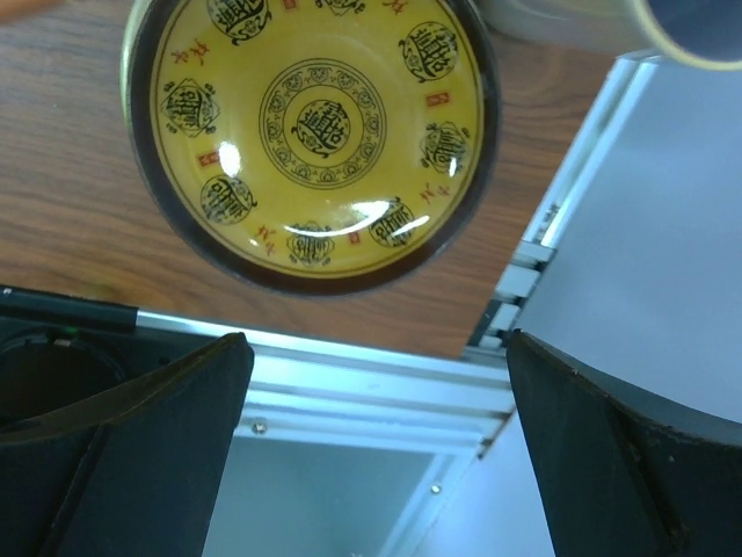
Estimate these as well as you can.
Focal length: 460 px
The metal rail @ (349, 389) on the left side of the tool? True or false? true
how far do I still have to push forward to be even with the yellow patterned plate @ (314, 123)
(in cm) 9.7 centimeters.
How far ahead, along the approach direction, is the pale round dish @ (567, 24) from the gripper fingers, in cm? Close to 7.3 centimeters.
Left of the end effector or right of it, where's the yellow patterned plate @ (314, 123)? From what I can see, left.
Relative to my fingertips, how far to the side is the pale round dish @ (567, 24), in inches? I'd say 2.4 inches to the right.
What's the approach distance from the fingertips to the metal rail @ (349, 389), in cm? Roughly 6.3 centimeters.
